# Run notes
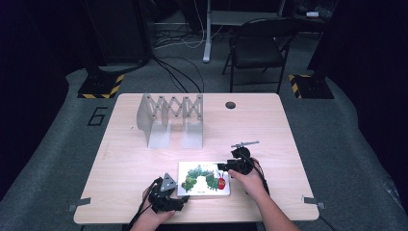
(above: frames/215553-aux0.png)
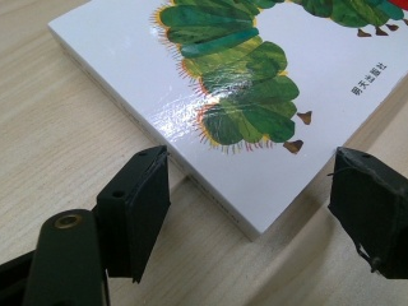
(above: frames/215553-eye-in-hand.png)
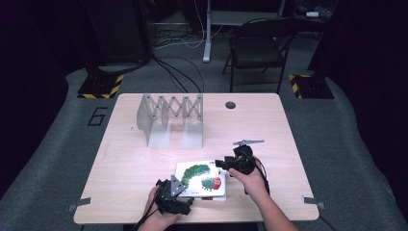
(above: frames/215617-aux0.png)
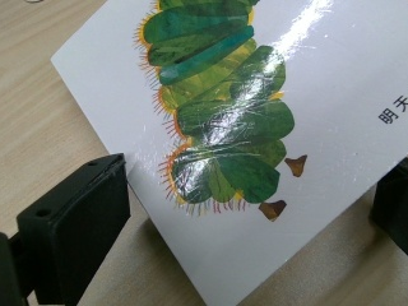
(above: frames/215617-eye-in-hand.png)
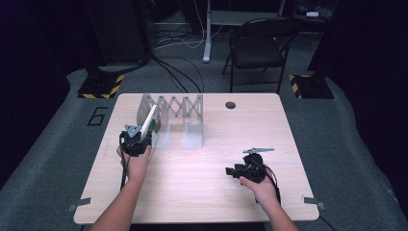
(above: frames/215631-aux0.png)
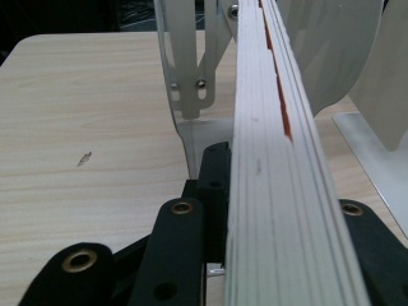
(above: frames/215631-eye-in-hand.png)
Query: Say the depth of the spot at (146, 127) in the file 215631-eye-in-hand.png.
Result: About 0.248 m.
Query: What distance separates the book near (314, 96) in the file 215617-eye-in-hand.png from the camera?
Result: About 0.073 m.
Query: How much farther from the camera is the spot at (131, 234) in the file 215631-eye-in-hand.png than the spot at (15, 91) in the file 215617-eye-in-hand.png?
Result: 0.032 m.
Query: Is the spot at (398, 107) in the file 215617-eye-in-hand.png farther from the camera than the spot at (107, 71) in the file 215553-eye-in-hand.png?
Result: No.
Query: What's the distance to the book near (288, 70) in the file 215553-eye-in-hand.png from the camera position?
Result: About 0.108 m.
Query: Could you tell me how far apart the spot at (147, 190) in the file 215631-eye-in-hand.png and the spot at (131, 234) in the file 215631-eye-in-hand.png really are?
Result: About 0.034 m.
